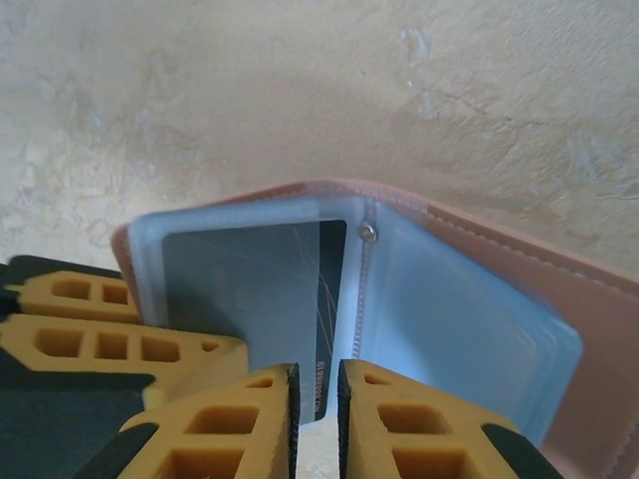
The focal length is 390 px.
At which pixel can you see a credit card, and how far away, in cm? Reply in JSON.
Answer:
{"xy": [249, 290], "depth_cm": 11.9}

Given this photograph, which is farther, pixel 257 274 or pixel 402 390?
pixel 257 274

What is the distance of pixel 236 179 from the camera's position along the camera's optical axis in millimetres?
203

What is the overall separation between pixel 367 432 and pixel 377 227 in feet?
0.27

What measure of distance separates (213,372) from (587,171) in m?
0.13

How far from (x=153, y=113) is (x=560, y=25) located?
0.21 meters

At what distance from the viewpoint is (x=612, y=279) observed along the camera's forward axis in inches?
4.55

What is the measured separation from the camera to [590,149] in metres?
0.12

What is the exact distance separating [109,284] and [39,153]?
263mm

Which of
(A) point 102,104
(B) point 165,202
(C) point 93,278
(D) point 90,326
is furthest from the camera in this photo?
(A) point 102,104

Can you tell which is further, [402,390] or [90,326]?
[90,326]

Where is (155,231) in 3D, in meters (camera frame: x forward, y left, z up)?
(0.100, 0.041, 0.002)

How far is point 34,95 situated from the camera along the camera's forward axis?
0.31m

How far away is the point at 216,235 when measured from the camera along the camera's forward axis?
0.351ft

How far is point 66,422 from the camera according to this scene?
8.5 centimetres

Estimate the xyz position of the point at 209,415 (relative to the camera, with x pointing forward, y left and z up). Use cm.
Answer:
(7.1, 2.0, -3.2)

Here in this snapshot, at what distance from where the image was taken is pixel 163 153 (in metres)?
0.23

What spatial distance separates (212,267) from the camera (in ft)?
0.36
